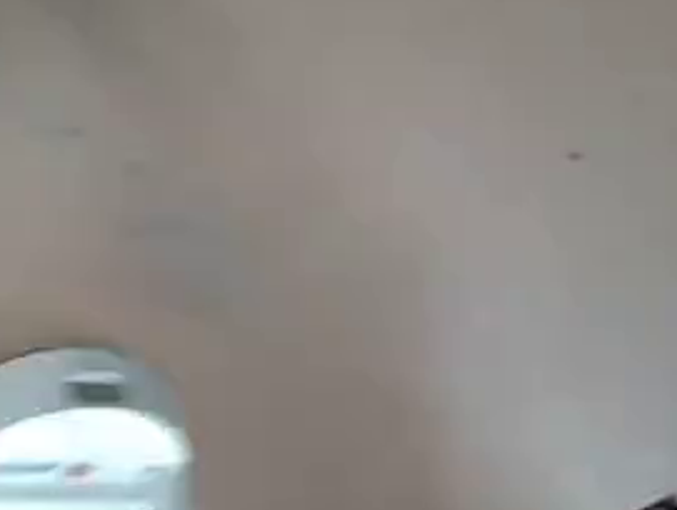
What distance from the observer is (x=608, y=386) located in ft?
2.053

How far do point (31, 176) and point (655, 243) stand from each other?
33.0 centimetres

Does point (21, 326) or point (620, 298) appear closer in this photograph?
point (21, 326)

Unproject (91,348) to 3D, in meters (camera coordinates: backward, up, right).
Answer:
(-0.443, -0.044, -0.116)

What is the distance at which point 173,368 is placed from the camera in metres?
0.473

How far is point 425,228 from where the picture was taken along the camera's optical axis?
0.460 metres

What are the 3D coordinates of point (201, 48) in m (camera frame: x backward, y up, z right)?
(-0.349, 0.074, -0.050)

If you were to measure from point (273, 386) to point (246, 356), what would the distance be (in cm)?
3.6

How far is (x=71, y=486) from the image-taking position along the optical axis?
1.497 feet

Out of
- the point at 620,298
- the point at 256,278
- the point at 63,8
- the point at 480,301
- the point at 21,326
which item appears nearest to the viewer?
the point at 63,8

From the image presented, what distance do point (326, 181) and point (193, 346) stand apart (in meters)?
0.111

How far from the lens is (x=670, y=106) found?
0.455 m

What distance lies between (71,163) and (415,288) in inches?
7.68

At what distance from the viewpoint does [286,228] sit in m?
0.429

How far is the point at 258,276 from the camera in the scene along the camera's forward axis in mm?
445

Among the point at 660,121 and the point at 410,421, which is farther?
the point at 410,421

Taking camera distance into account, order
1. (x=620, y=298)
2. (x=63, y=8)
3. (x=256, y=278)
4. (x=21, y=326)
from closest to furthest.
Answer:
(x=63, y=8), (x=21, y=326), (x=256, y=278), (x=620, y=298)

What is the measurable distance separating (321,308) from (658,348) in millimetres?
246

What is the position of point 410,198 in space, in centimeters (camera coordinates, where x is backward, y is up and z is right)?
(-44.1, 2.5, 3.1)

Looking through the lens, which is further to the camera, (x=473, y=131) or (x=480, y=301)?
(x=480, y=301)

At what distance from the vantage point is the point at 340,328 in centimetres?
49.4

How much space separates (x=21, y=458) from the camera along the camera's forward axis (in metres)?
0.429

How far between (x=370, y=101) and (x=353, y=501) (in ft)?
1.064
